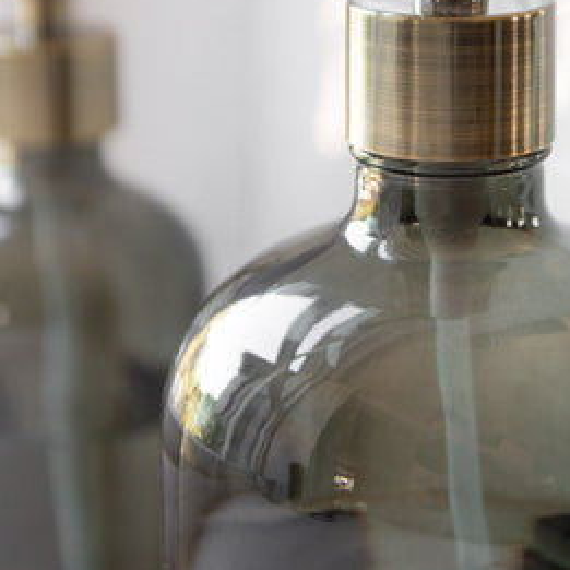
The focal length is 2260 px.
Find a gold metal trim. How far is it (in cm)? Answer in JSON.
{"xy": [450, 77], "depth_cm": 36.9}
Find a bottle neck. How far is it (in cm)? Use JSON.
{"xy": [446, 202], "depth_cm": 38.2}
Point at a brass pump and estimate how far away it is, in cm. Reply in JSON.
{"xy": [450, 9], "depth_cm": 37.5}
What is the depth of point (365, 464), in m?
0.363
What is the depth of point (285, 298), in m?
0.383
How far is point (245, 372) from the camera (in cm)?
37.9
